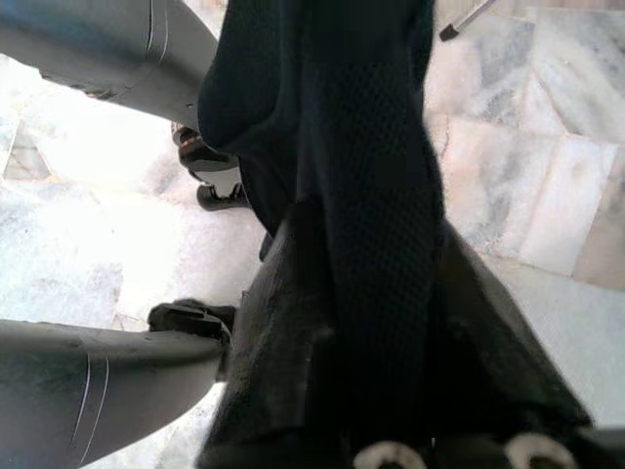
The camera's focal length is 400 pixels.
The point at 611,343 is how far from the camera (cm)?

75.2

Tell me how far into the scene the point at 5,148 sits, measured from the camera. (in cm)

79.8

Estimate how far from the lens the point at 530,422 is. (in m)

0.060

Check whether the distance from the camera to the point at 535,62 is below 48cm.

No.

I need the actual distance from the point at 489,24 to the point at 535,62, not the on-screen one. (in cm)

12.8

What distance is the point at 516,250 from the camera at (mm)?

780

